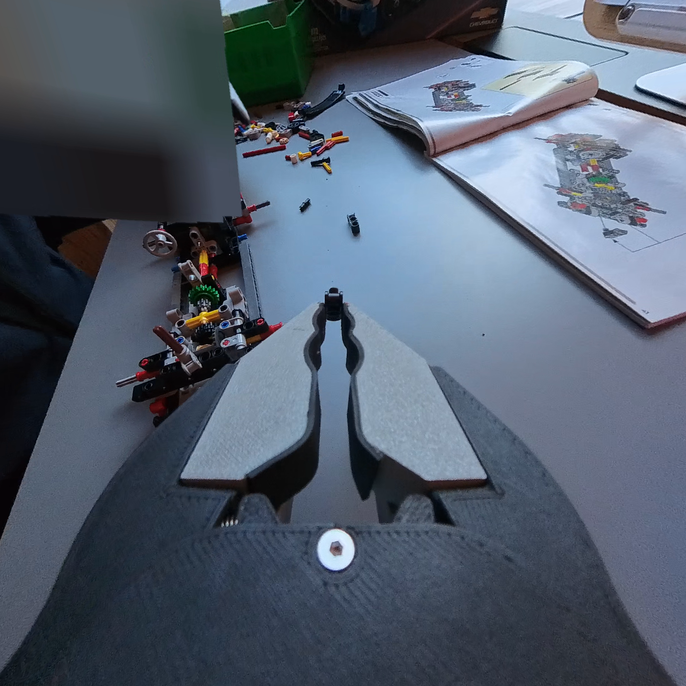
Report the depth value at the spot at pixel (x=362, y=397). Report lengths in centimetres. Round it. Don't use digits.
eight centimetres
Tell me how far into the scene the spot at pixel (x=433, y=27) sits, measured from the camera. Report lengths in centimetres. Round it. Don't use digits.
fifty-nine centimetres
Judging by depth only, is the spot at pixel (x=516, y=162) nearer to the viewer than the spot at pixel (x=204, y=437)?
no
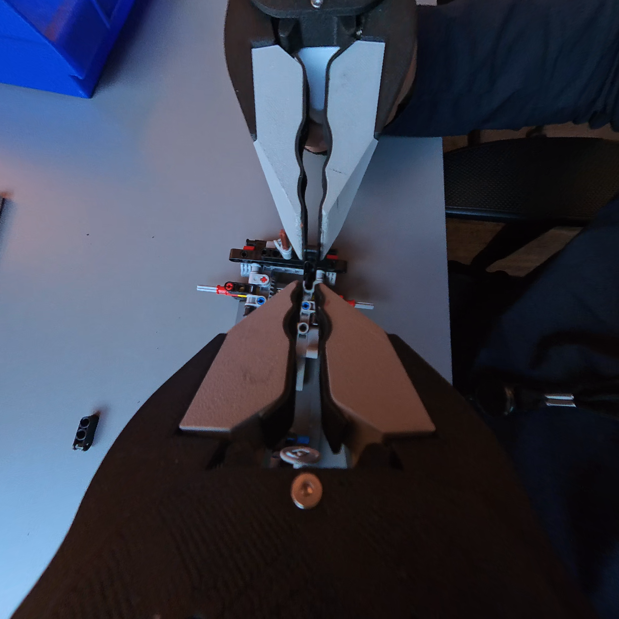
Report the depth value at the spot at pixel (x=447, y=103). Report lengths in centimetres. Round it. Don't use digits.
twenty-two centimetres
Tell me how far into the scene the spot at pixel (x=377, y=45) sits, measured from the camera. Report lengths in centimetres. Round it. Don't use digits.
twelve centimetres
Judging by depth only, is the spot at pixel (x=302, y=131) nearer to the viewer than the spot at pixel (x=478, y=177)?
yes
